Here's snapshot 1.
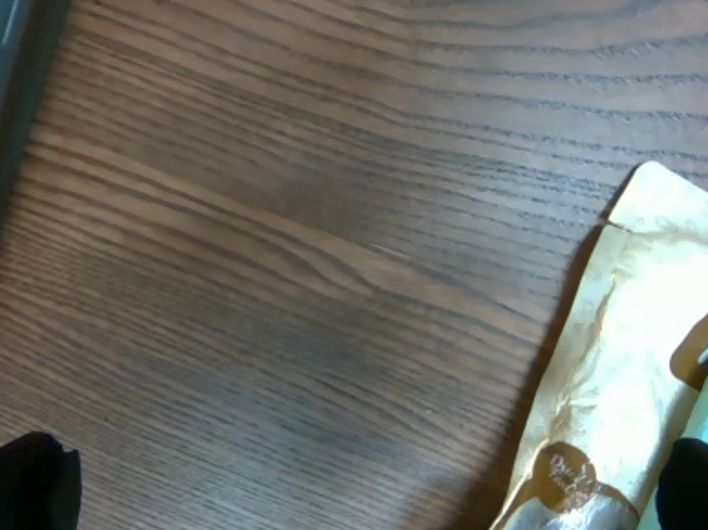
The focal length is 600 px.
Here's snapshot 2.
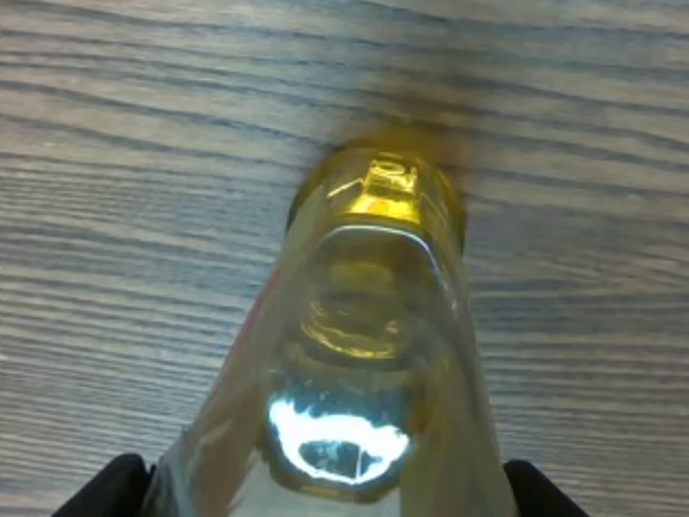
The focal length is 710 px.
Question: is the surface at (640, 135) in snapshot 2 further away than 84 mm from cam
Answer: yes

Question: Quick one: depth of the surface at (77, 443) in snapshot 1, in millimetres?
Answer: The scene depth at the surface at (77, 443) in snapshot 1 is 247 mm.

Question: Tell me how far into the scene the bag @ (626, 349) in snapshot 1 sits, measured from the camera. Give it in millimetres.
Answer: The range from the camera to the bag @ (626, 349) in snapshot 1 is 198 mm.

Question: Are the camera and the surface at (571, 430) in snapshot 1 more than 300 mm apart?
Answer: no

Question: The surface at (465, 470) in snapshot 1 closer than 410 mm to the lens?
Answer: yes

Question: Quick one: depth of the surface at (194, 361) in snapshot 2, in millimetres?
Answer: The scene depth at the surface at (194, 361) in snapshot 2 is 211 mm.

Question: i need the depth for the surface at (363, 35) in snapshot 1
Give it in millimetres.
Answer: In camera coordinates, the surface at (363, 35) in snapshot 1 has a depth of 214 mm.

